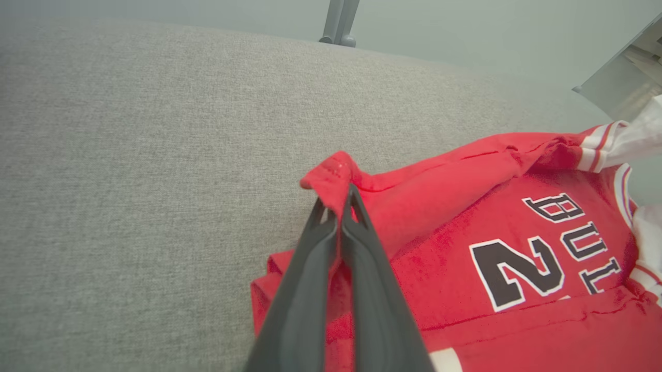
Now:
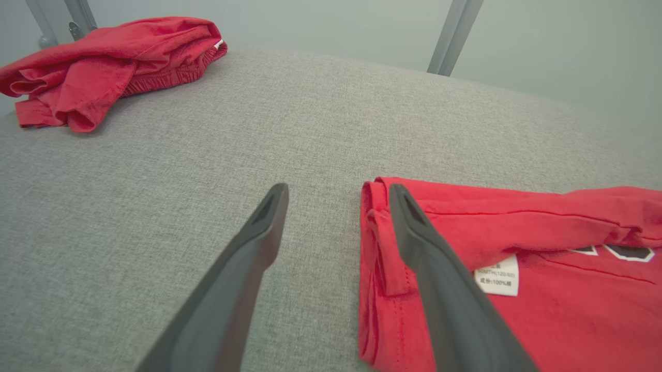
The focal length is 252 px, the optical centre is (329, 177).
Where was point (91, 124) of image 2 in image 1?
out of view
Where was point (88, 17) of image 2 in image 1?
out of view
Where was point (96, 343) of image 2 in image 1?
out of view
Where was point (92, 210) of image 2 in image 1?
out of view
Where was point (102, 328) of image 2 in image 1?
out of view
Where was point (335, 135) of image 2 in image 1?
[203, 212]
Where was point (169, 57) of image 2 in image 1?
out of view
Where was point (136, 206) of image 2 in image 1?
out of view
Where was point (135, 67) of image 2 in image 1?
out of view
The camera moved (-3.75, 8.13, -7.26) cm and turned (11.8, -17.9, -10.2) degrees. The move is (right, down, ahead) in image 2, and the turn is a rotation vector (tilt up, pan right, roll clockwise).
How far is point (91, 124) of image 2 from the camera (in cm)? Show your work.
Same point in image 1: out of view, so can't triangulate
Depth by eye ≈ 19.9 cm
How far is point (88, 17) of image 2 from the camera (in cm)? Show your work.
Same point in image 1: out of view, so can't triangulate
Depth by eye ≈ 68.4 cm
